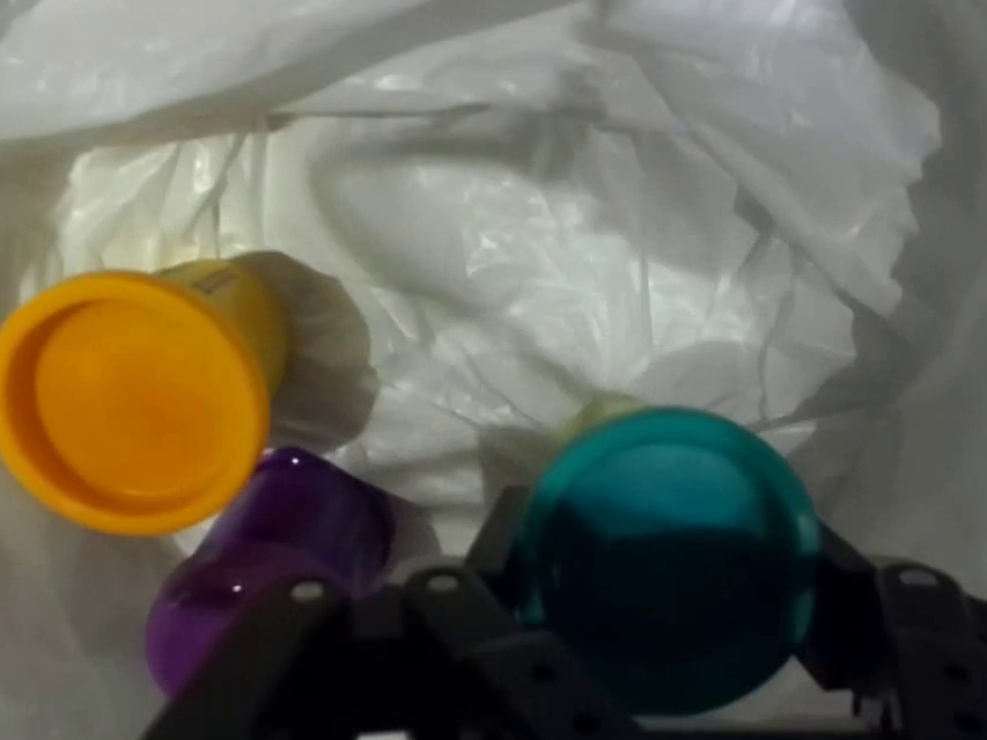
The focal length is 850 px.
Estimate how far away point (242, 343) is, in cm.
15.3
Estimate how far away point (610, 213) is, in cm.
18.4
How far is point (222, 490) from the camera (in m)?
0.161
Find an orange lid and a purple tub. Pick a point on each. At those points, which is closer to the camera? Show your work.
Orange lid: at (127, 394), depth: about 16.0 cm
Purple tub: at (309, 510), depth: about 19.6 cm
Comparison: 16.0 < 19.6
Closer: orange lid
